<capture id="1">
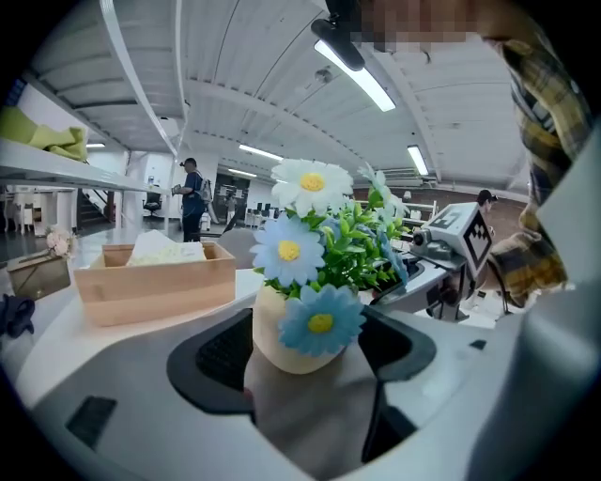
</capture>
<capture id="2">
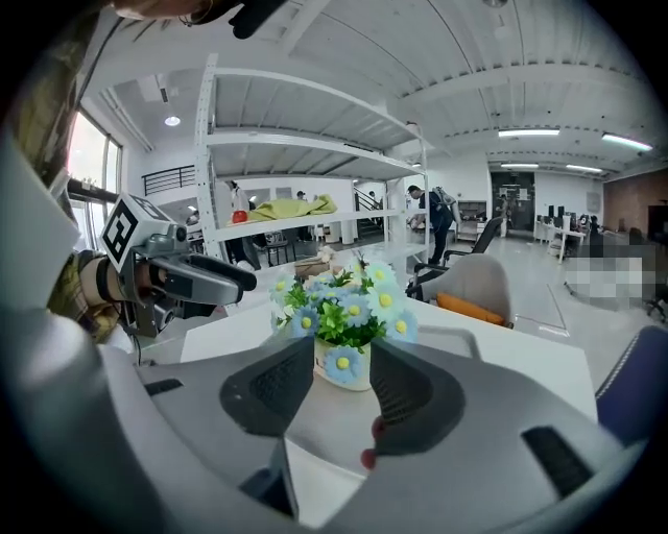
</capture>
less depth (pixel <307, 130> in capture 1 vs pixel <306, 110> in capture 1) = pixel <306, 110> in capture 1
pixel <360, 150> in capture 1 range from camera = 10.0 feet
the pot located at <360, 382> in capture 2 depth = 0.6 feet
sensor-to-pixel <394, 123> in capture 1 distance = 5.9 feet
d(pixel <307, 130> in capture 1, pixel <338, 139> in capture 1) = 2.5 feet
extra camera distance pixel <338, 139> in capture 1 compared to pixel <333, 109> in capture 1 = 2.9 feet
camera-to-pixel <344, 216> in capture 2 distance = 3.2 feet
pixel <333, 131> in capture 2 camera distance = 4.3 feet
